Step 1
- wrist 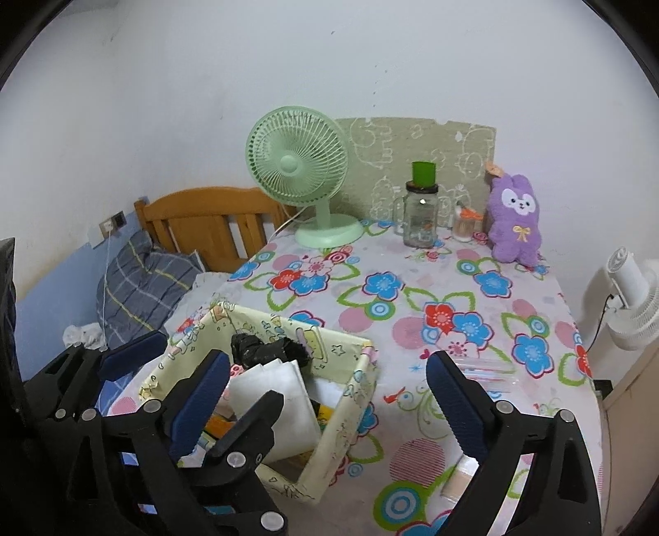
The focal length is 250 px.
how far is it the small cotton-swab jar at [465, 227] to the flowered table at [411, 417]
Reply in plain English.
Just about 45.6 cm.

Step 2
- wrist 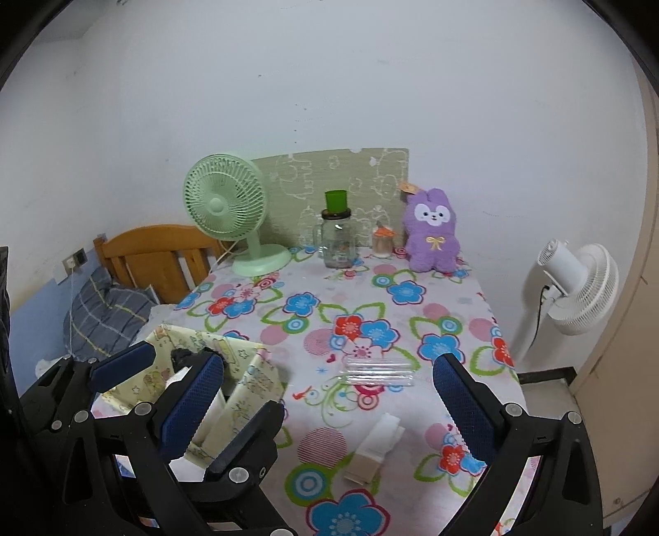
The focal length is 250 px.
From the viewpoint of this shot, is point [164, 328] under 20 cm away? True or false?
false

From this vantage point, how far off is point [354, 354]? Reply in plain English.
Maybe 38.8 cm.

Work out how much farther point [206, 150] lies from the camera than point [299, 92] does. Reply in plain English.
12.6 cm.

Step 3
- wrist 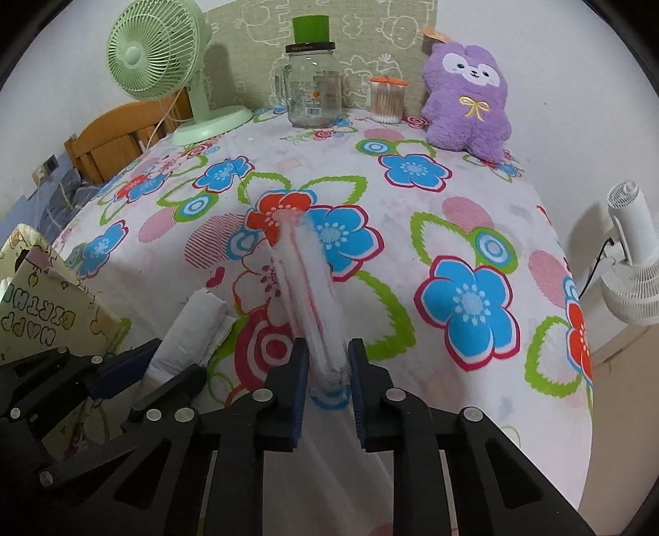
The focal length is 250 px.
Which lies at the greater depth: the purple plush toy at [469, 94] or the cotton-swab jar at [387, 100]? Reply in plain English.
The cotton-swab jar sits farther back.

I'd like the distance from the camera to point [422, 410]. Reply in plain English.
Point [422, 410] sits about 6.9 cm away.

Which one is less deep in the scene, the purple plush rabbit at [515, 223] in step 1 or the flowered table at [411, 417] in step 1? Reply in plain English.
The flowered table, it seems.

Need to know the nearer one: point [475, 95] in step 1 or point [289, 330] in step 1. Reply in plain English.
Point [289, 330] in step 1 is nearer.

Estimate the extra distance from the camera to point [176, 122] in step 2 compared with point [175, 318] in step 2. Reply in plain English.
10.7 cm, approximately.

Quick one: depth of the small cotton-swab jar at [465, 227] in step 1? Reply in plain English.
About 52.4 cm from the camera.

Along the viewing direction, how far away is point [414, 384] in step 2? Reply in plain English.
Estimated at 32.4 cm.

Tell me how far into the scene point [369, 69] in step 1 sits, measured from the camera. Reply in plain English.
44.6 cm or so.

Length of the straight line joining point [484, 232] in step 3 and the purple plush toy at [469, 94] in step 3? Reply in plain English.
Best guess: 21.8 cm.

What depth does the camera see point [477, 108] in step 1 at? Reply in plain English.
About 41.1 cm.

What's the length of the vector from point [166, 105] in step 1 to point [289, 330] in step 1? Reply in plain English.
Approximately 103.1 cm.

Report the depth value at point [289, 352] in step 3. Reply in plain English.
Point [289, 352] in step 3 sits about 13.6 cm away.

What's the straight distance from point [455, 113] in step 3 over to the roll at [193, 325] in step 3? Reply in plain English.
Best guess: 36.9 cm.

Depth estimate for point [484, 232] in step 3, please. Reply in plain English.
18.8 cm from the camera.

